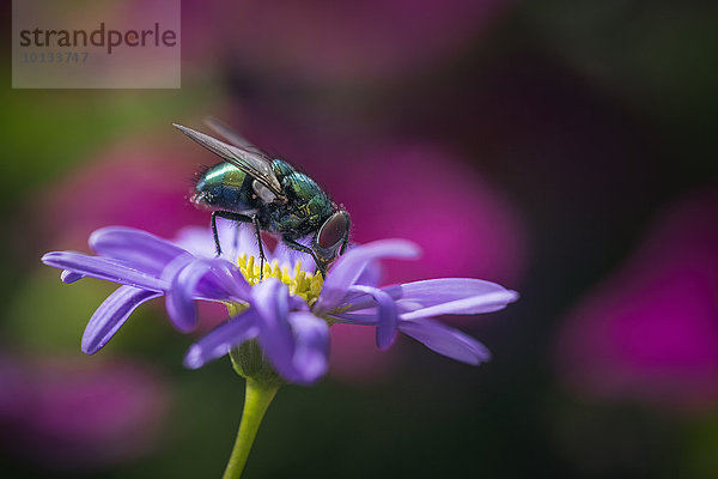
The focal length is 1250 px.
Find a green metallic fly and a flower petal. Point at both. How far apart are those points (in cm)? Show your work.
Green metallic fly: at (268, 198), depth ≈ 6.9 cm
Flower petal: at (429, 293), depth ≈ 5.9 cm
Offset across the image ≈ 1.0 cm
Depth offset = 6.9 − 5.9 = 1.0 cm
Total distance = √(offset across the image² + depth offset²) = √(1.0² + 1.0²) = 1.4 cm
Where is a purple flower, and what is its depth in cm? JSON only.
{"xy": [277, 296], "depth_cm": 5.4}
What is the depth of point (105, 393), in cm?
9.0
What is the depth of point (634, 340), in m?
0.090
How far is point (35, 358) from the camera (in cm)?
9.1
